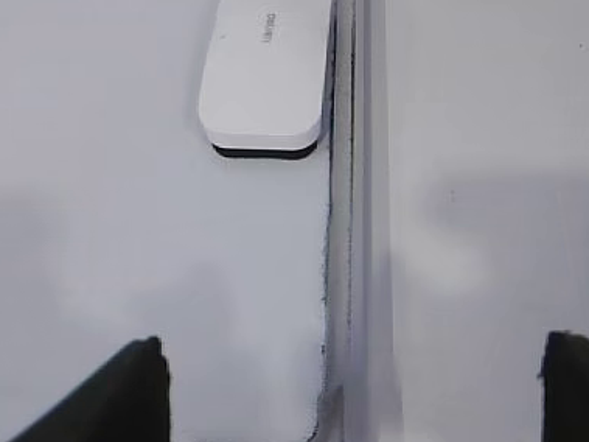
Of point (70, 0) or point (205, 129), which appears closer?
point (205, 129)

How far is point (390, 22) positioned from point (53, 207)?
0.219 metres

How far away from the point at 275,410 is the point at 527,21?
0.281m

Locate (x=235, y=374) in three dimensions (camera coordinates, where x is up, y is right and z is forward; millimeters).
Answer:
(-64, -24, 320)

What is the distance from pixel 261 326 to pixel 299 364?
2.5 centimetres

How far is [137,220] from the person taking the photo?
1.215 feet

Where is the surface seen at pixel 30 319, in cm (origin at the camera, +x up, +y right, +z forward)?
(-4.3, -11.3, 34.2)

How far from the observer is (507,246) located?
354 millimetres

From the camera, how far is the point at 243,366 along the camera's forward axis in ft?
1.057

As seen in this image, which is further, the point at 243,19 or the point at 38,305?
the point at 243,19

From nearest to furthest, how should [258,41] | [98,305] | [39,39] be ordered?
[98,305], [258,41], [39,39]

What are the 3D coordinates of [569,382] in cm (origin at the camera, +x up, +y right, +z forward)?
(-2.2, 3.8, 10.3)

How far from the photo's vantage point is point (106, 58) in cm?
44.1

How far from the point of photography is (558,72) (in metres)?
0.422

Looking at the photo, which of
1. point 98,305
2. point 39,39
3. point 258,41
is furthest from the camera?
point 39,39

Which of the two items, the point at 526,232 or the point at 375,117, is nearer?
the point at 526,232

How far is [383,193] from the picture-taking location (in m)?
0.376

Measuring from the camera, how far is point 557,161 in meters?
0.384

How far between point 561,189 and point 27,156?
269 millimetres

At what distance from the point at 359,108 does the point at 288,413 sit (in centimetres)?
17.2

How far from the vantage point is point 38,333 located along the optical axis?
0.337m

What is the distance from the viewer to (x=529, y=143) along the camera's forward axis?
39.1cm

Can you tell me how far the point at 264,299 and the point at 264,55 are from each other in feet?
0.417
